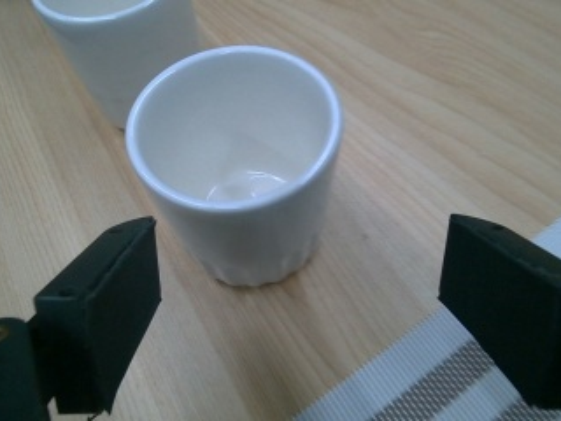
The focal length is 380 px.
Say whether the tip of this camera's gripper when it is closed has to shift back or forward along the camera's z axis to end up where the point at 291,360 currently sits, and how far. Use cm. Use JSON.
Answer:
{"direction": "forward", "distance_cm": 3.0}

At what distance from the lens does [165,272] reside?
160 mm

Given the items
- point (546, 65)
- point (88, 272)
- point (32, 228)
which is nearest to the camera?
point (88, 272)

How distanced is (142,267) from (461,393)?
11.9 centimetres

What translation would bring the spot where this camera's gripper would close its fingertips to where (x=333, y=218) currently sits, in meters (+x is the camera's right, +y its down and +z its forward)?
(0.019, -0.005, 0.058)

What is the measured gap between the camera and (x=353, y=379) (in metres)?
0.14

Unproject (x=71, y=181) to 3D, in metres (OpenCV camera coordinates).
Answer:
(-0.104, -0.014, 0.183)

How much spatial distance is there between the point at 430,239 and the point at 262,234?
0.284 feet

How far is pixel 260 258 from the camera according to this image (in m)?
0.13

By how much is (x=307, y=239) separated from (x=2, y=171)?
0.16 m

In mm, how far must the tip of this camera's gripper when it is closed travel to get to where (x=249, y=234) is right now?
14

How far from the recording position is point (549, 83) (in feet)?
0.68

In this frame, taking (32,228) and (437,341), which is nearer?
(437,341)

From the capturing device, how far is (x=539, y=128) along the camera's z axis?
7.57 inches

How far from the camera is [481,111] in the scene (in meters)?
0.20

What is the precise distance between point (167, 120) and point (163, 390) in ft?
0.32

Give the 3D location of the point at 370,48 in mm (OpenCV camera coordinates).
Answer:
(53, -95, 224)

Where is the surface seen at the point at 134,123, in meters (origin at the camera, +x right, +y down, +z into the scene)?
(-0.043, -0.026, 0.110)

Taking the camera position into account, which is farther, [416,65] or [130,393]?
[416,65]

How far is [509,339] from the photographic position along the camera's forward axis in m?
0.08

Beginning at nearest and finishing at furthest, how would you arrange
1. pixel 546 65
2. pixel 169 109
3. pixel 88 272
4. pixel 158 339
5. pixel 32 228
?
pixel 88 272 < pixel 169 109 < pixel 158 339 < pixel 32 228 < pixel 546 65

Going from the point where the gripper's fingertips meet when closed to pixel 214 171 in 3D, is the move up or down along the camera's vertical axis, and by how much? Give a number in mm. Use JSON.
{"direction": "up", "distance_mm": 26}

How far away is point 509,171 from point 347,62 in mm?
103

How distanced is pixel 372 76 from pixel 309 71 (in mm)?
107

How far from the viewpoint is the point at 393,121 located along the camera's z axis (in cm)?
19.7

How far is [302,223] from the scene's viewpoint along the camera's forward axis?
4.80 inches
